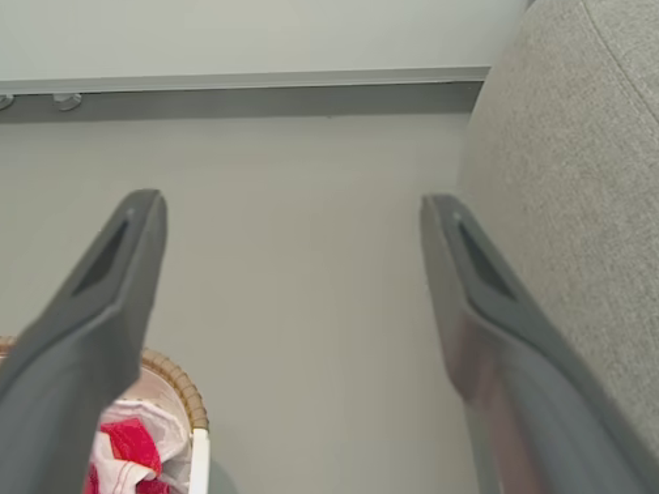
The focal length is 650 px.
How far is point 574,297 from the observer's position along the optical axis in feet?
0.946

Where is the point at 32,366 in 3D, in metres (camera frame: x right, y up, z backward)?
(-0.035, -0.014, -0.074)

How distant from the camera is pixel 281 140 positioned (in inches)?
29.58

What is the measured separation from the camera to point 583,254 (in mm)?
288

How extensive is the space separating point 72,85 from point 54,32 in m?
0.076

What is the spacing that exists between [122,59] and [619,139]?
1.859 feet

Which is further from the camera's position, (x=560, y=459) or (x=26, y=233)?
(x=26, y=233)

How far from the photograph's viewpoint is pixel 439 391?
1.821 feet

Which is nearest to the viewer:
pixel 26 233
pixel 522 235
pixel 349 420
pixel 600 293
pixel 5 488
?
pixel 5 488

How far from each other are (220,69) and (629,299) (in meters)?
0.553

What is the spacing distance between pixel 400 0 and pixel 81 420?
644 millimetres

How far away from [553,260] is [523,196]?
46 millimetres

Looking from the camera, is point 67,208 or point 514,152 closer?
point 514,152

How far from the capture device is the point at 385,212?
67.9 cm

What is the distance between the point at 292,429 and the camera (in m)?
0.535

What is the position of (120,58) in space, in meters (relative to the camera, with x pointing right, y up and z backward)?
(-0.237, 0.214, -0.693)

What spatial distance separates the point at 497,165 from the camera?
0.379 metres

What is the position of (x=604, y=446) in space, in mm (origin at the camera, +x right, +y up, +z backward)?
(27, -19, -70)

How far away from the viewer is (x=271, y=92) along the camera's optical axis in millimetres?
812

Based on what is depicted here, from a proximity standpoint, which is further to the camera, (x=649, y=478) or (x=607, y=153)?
(x=607, y=153)

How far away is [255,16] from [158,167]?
0.208m

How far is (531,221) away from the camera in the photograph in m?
0.333

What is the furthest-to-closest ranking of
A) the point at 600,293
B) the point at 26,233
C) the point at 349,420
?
1. the point at 26,233
2. the point at 349,420
3. the point at 600,293
